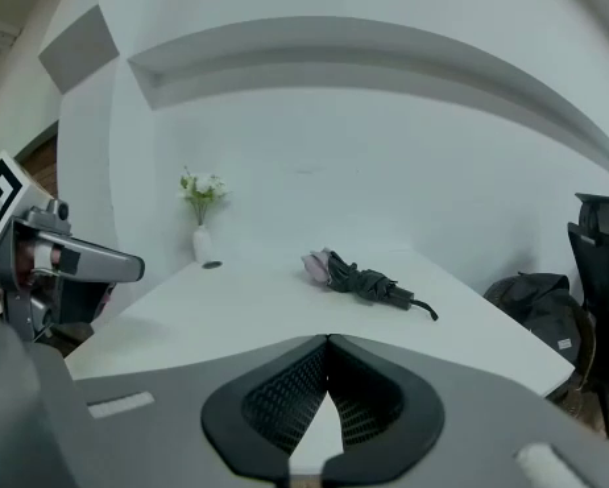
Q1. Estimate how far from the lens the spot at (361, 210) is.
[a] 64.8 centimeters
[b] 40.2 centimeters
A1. [a] 64.8 centimeters

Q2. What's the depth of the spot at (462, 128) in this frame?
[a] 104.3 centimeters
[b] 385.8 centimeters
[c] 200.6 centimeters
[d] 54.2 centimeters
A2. [d] 54.2 centimeters

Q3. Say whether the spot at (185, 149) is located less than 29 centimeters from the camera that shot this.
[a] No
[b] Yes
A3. [a] No

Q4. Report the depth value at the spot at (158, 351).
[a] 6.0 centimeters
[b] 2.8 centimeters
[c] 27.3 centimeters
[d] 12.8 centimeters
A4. [c] 27.3 centimeters

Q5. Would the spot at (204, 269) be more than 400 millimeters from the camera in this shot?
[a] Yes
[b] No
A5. [a] Yes

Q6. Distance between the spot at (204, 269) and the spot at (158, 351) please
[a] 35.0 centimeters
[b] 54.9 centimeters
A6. [a] 35.0 centimeters

